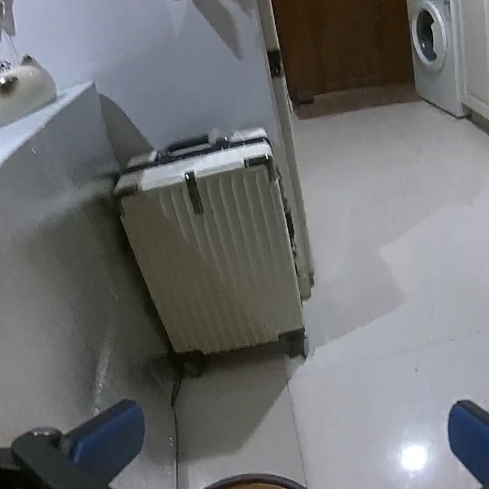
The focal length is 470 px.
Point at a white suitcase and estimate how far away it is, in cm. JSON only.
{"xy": [203, 210], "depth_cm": 95.0}
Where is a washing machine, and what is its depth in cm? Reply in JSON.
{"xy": [435, 45], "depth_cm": 233.9}
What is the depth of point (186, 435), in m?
1.055
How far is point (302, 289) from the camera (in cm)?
136.7
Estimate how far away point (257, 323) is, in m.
1.148
